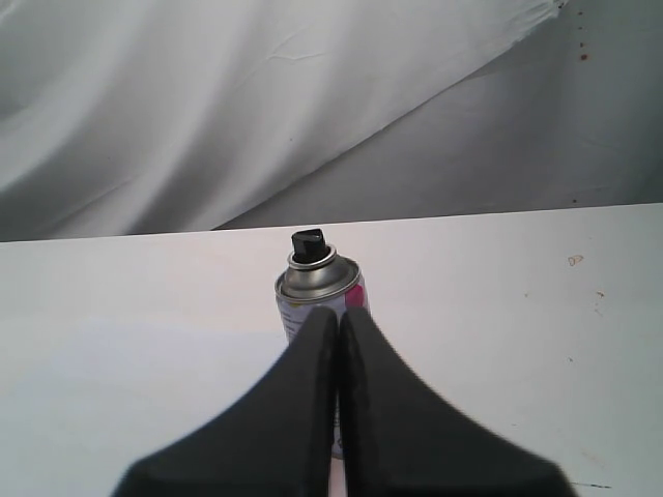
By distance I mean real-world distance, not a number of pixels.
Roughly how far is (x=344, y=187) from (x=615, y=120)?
0.488 meters

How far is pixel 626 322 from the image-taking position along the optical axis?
439 millimetres

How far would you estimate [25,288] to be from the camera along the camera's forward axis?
756 millimetres

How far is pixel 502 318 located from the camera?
475 mm

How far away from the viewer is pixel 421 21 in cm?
85.1

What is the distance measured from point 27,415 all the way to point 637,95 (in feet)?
3.088

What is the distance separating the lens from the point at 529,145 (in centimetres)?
91.9

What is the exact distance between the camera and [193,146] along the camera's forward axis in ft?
3.355

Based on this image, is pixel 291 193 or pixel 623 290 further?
pixel 291 193

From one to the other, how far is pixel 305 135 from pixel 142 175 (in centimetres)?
37.3

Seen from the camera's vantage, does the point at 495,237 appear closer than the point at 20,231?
Yes

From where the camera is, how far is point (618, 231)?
0.576 meters

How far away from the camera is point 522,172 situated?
94.5 cm

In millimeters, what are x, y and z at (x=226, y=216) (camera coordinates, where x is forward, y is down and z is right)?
(1097, -23, -223)

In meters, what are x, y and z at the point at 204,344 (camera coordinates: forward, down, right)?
(0.529, 0.120, -0.130)

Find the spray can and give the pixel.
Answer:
(316, 285)

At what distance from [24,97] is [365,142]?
710mm

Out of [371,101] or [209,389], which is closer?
[209,389]
